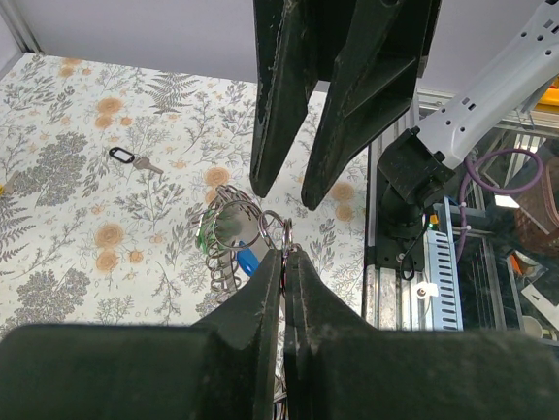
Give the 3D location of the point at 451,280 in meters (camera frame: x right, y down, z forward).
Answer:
(0.244, 0.100, 0.524)

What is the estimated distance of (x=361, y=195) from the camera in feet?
1.980

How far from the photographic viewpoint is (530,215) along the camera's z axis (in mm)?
594

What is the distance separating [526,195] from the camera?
0.616m

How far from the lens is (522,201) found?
60.9 cm

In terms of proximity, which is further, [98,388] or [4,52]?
[4,52]

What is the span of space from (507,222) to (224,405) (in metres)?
0.656

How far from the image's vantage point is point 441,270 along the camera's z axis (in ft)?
1.748

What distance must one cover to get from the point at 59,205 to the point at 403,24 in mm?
575

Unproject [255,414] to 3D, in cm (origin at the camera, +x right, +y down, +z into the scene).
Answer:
(-0.4, 3.4, 6.2)

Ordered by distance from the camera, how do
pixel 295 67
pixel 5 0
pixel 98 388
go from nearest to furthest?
pixel 98 388 < pixel 295 67 < pixel 5 0

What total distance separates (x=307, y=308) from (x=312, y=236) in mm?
474

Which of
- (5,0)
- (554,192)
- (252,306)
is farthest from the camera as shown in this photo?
(5,0)

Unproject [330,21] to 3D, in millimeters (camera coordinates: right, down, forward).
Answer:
(22, -81, 161)

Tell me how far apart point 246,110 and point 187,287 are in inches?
13.93

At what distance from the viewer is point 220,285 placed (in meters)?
0.507

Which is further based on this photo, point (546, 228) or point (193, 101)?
point (193, 101)

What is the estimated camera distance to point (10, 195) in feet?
1.909

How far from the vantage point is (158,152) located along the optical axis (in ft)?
2.099

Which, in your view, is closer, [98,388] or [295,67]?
[98,388]

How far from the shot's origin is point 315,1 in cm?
15.4

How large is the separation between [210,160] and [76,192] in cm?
21.1
